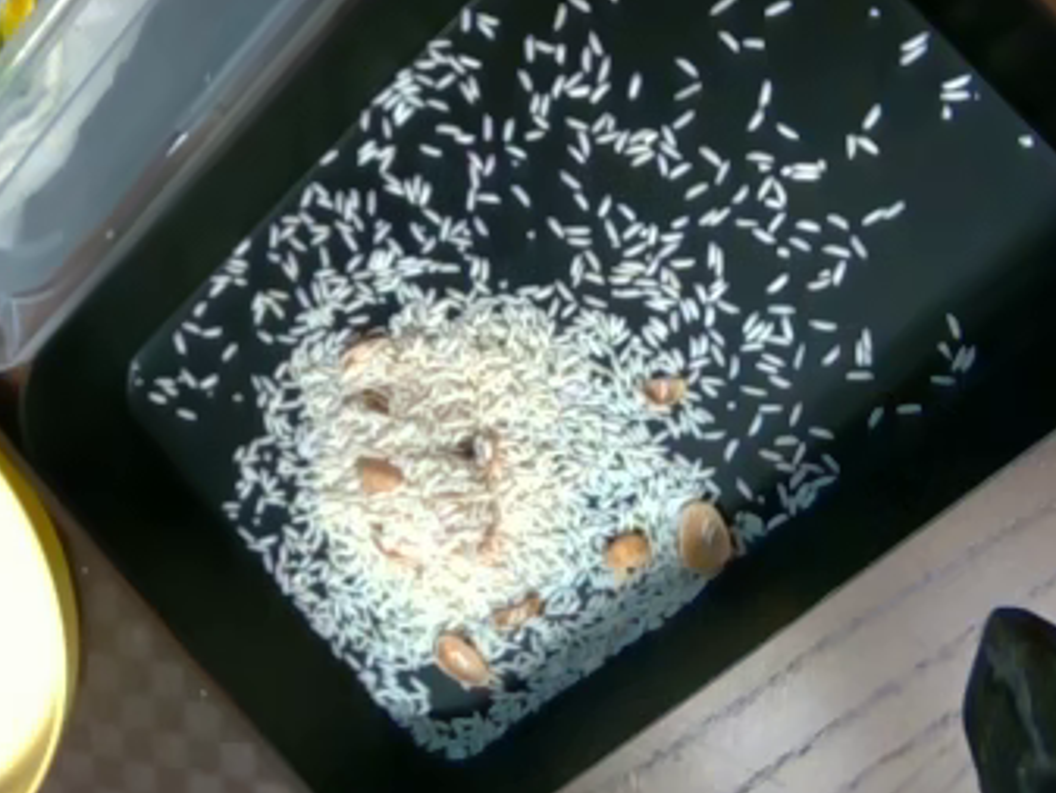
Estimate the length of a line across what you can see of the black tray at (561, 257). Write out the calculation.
Actual size ≈ 20.6 cm
Endpoints: (342, 9), (847, 579)
Apparent size = √((847 - 342)² + (579 - 9)²) = 762 px
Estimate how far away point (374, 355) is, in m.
0.303
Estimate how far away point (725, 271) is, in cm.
27.3
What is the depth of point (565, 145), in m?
0.281
